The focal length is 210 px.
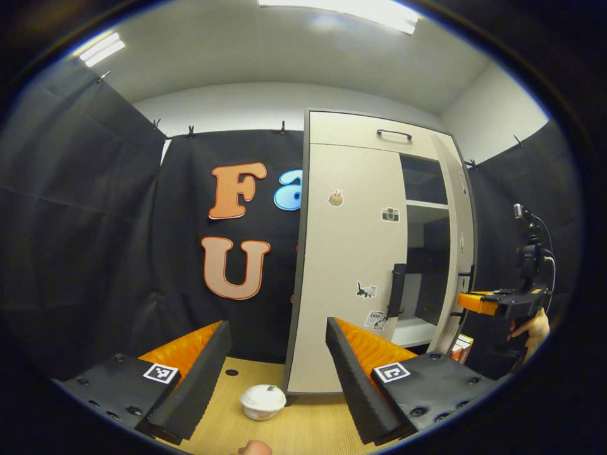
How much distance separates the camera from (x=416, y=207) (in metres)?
0.541

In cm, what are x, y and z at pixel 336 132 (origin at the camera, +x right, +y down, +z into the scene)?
(10.4, -31.0, 52.1)

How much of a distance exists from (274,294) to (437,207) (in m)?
0.779

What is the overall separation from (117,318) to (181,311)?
37.3 centimetres

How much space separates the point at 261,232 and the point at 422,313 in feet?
2.727

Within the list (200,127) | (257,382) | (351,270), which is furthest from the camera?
(200,127)

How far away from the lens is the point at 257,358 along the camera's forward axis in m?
0.848

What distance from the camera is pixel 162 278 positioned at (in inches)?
29.89

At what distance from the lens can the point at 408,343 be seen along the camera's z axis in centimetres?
49.2

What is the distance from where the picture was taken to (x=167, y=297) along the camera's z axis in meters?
0.759

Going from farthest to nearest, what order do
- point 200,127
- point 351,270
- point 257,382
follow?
1. point 200,127
2. point 257,382
3. point 351,270

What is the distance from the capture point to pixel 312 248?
466 mm

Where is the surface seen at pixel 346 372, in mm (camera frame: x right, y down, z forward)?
(28, 89, 82)

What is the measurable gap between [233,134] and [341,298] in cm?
106.0

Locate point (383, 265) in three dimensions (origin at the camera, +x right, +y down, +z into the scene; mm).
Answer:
(195, 100, 454)

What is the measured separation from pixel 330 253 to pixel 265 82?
84.01 inches

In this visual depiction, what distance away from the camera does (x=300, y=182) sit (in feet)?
3.077

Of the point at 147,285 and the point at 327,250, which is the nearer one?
the point at 327,250

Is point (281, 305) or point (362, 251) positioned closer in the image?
point (362, 251)

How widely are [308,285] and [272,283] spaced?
482 mm

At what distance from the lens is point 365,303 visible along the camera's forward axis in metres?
0.443

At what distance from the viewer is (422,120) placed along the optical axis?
1.569 meters

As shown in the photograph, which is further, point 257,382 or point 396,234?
point 257,382
